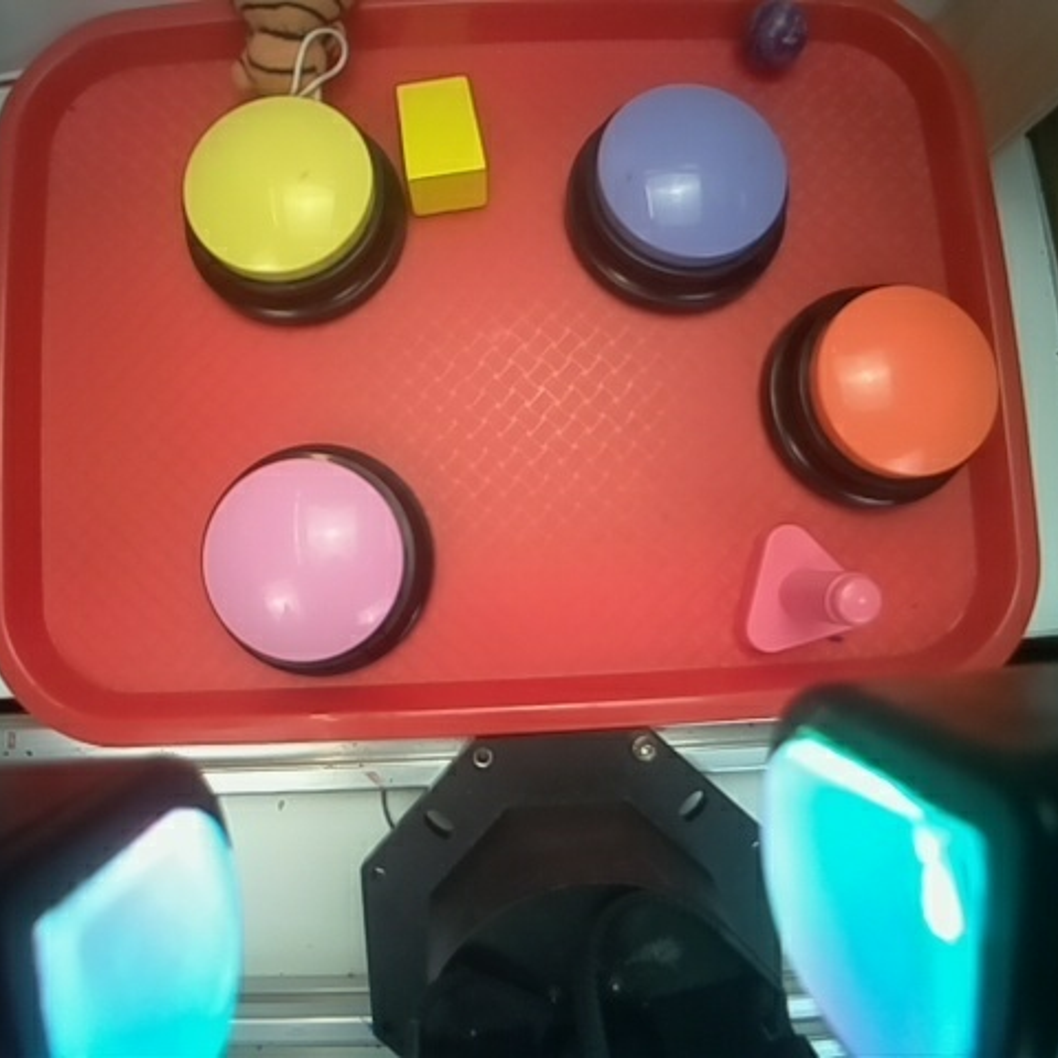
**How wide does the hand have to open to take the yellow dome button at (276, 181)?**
2.7 inches

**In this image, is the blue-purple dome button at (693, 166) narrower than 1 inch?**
No

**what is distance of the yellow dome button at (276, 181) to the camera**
9.7 inches

